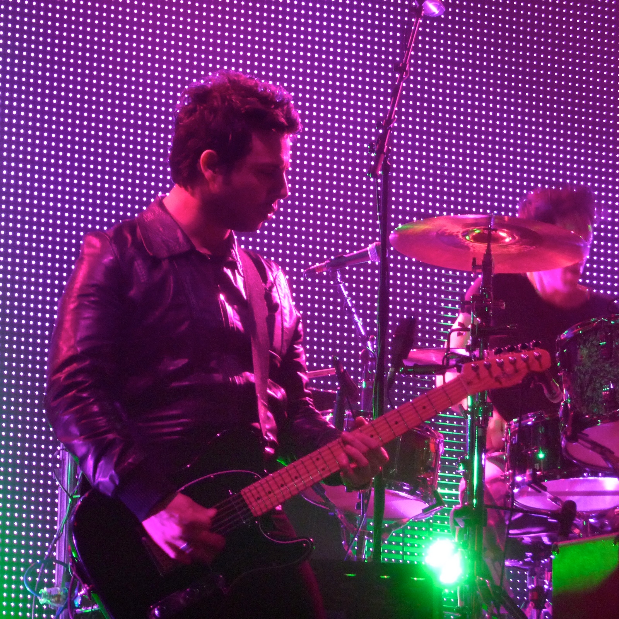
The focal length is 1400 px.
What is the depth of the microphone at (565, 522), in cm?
751.2
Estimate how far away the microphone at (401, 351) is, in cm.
627.7
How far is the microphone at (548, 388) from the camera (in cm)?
725.4
